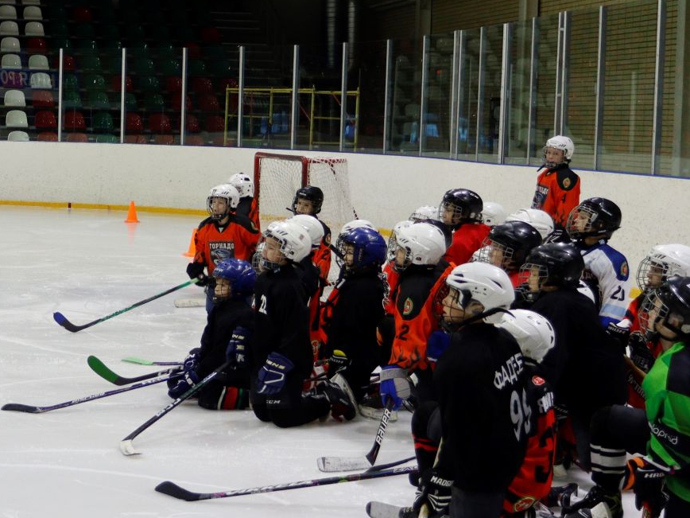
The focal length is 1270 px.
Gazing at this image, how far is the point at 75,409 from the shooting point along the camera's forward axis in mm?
5459

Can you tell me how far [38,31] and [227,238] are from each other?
47.0 feet

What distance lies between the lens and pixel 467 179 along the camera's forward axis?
12794 mm

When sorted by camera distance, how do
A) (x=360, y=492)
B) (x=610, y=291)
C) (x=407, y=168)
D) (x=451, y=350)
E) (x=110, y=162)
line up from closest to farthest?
(x=451, y=350) → (x=360, y=492) → (x=610, y=291) → (x=407, y=168) → (x=110, y=162)

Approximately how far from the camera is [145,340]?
7.19 metres

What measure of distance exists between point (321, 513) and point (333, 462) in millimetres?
527

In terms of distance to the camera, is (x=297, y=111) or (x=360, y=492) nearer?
(x=360, y=492)

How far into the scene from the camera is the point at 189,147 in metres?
17.1

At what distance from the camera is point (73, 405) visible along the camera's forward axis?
5392mm

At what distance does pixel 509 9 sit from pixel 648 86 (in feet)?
25.5

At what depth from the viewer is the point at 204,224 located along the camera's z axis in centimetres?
720

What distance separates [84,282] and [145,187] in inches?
308

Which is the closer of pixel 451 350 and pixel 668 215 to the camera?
pixel 451 350

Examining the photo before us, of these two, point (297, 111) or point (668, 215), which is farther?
point (297, 111)

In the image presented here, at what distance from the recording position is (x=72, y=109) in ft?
56.2

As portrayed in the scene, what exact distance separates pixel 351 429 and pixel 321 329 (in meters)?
0.61

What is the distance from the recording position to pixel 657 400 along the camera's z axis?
3701mm

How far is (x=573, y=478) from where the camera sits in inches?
188

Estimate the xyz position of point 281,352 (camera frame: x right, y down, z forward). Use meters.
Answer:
(-0.26, 0.38, 5.19)

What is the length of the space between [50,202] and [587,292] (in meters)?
13.5

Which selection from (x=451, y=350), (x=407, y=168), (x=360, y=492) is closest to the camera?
(x=451, y=350)

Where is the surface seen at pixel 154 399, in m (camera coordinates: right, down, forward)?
(-0.86, 0.63, 5.69)

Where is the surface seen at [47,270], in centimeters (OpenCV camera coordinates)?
(-240, 10, 1011)
